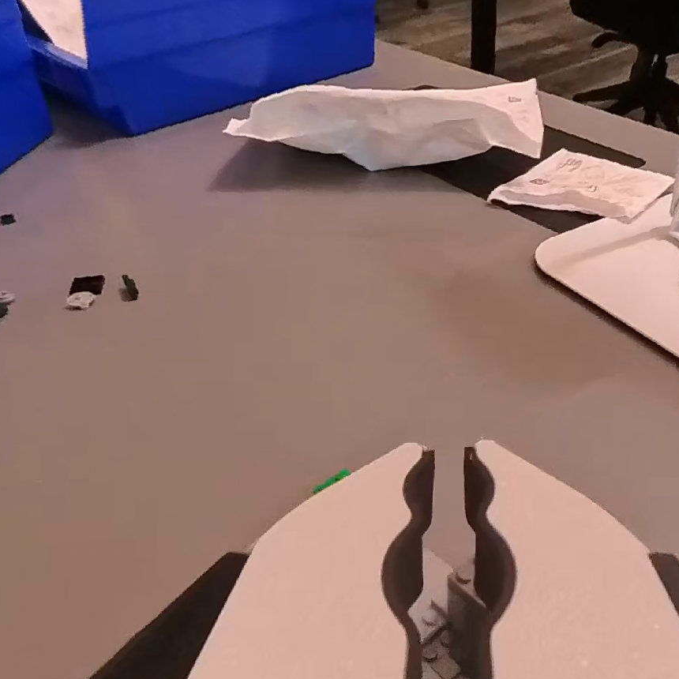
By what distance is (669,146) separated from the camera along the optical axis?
1.691ft

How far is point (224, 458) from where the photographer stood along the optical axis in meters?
0.282

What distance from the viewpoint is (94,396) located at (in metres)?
0.329

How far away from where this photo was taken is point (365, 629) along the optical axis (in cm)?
7.7

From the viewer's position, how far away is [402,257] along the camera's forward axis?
0.410 m

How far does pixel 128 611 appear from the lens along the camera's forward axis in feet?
0.732

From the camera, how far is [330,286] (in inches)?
15.34
